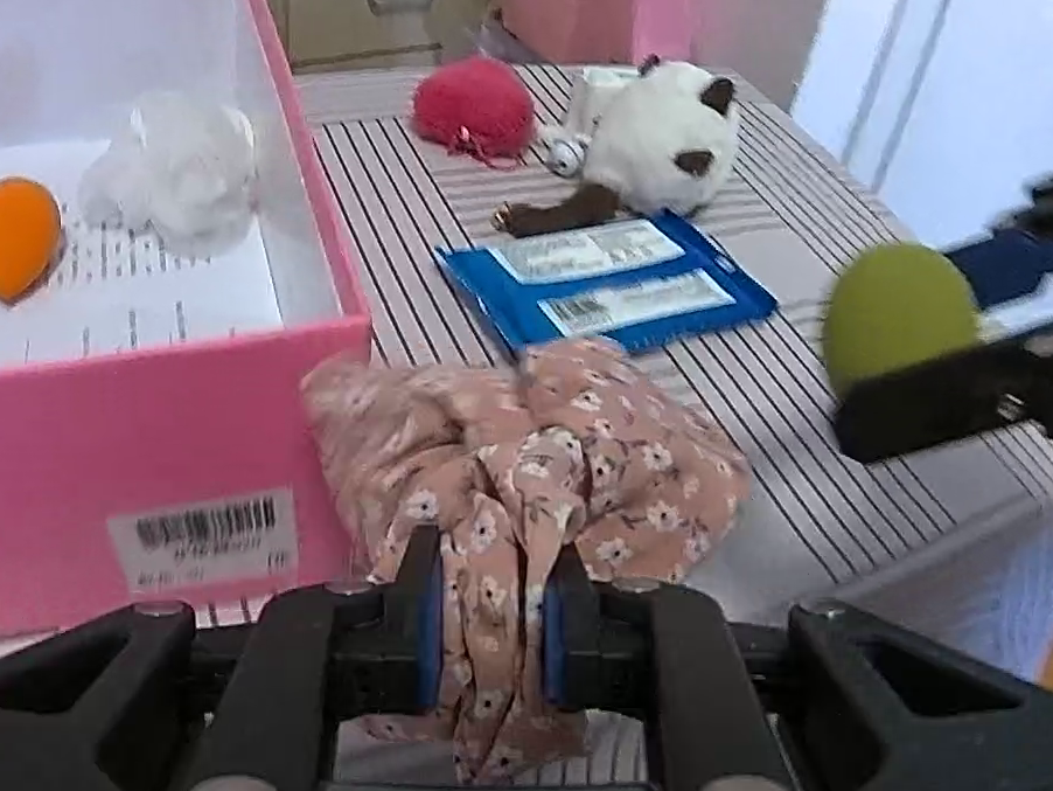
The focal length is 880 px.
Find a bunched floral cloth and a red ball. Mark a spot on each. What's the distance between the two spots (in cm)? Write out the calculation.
Bunched floral cloth: at (530, 452), depth ≈ 15.7 cm
Red ball: at (472, 112), depth ≈ 44.2 cm
Offset across the image ≈ 14.0 cm
Depth offset = 44.2 − 15.7 = 28.5 cm
Straight-line distance = √(offset across the image² + depth offset²) = √(14.0² + 28.5²) = 31.8 cm
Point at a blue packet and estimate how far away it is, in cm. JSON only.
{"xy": [606, 296], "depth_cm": 36.0}
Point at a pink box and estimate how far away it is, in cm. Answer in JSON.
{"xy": [2, 485], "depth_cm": 18.4}
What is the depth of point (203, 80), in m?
0.413
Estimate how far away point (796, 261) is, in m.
0.430
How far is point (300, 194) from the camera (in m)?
0.251
